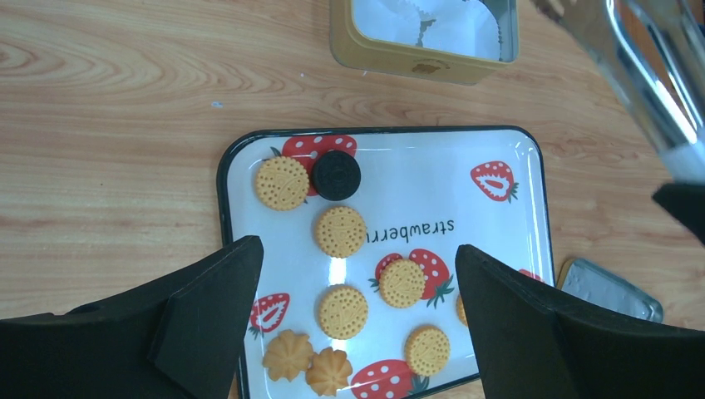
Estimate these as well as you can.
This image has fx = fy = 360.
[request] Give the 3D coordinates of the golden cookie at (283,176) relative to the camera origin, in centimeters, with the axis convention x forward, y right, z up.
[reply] 31.3, -6.6, 2.3
